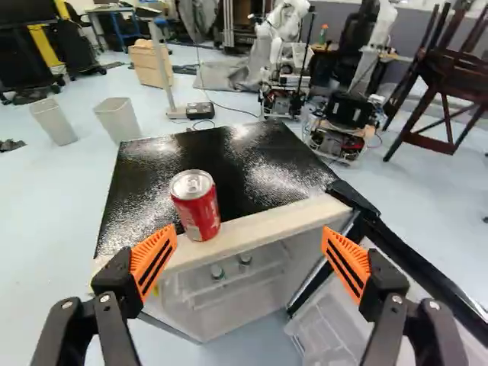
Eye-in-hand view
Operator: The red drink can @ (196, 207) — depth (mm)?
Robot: 231 millimetres
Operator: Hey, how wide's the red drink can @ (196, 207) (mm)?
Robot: 54 millimetres
